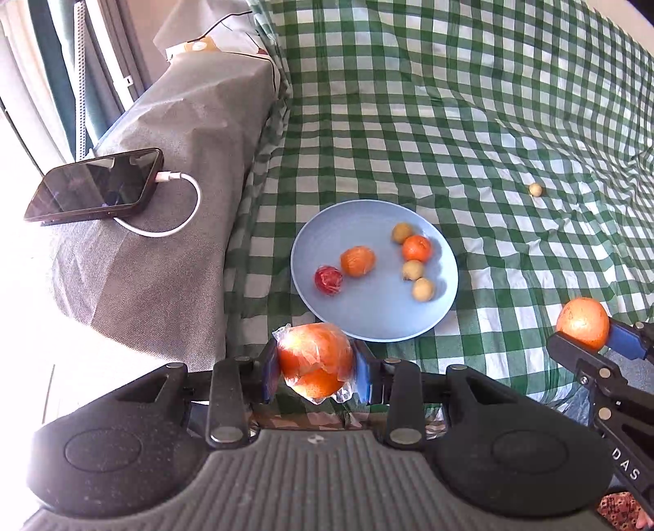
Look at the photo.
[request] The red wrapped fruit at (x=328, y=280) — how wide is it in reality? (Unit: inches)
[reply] 1.2
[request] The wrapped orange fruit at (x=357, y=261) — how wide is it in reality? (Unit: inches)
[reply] 1.7
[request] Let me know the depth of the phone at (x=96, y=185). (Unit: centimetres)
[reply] 21.5
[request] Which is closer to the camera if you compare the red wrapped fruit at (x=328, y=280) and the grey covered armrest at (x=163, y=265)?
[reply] grey covered armrest
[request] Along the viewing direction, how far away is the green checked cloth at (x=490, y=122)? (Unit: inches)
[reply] 20.1
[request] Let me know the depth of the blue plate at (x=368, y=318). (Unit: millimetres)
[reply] 329
